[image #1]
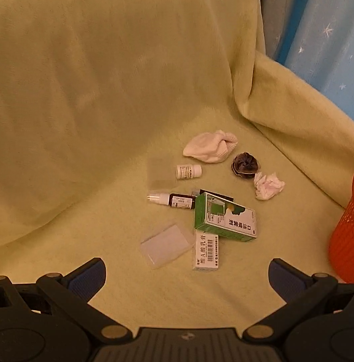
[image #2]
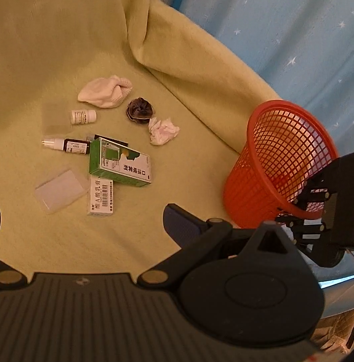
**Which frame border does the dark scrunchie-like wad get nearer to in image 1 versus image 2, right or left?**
right

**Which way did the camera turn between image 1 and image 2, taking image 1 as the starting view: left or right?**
right

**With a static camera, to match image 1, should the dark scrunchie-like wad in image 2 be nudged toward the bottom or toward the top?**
toward the bottom

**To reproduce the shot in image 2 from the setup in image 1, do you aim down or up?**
down

